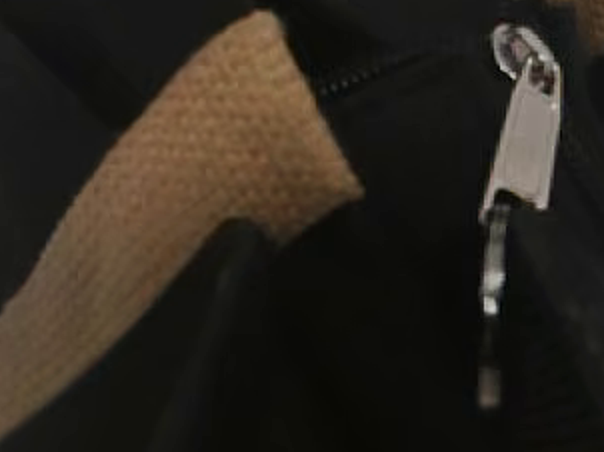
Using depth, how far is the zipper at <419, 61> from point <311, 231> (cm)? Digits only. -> 2.5
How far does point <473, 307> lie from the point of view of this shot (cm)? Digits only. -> 11.6
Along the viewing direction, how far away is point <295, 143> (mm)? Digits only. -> 104
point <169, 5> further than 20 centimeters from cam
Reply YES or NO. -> NO
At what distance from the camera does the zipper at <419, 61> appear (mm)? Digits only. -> 117
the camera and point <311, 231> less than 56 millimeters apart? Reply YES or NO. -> NO
